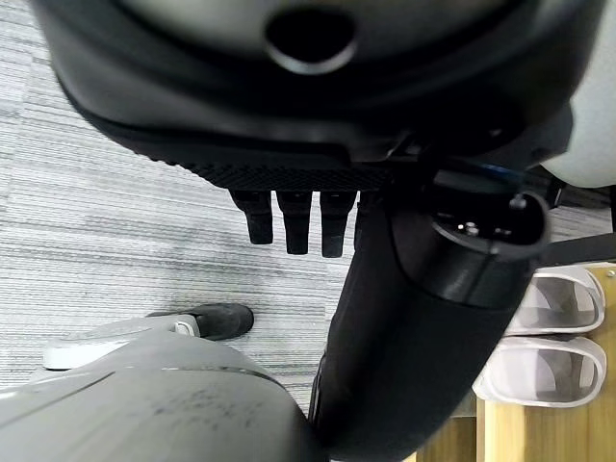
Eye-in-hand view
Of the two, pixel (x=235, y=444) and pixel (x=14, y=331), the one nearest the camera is pixel (x=235, y=444).
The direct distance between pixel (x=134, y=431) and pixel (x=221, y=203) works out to 51.3 cm.
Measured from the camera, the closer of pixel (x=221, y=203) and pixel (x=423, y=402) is pixel (x=423, y=402).
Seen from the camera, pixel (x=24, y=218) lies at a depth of 46.6 cm.
